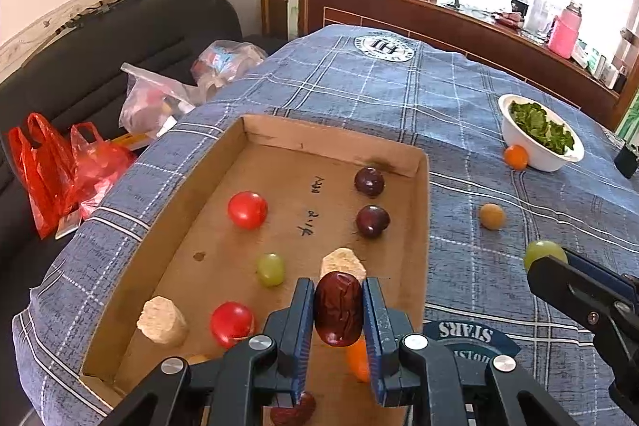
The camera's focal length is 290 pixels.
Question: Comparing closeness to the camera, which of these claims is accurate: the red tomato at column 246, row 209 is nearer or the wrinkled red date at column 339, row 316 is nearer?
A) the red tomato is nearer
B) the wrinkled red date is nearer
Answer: B

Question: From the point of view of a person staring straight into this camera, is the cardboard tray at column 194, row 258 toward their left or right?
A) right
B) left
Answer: A

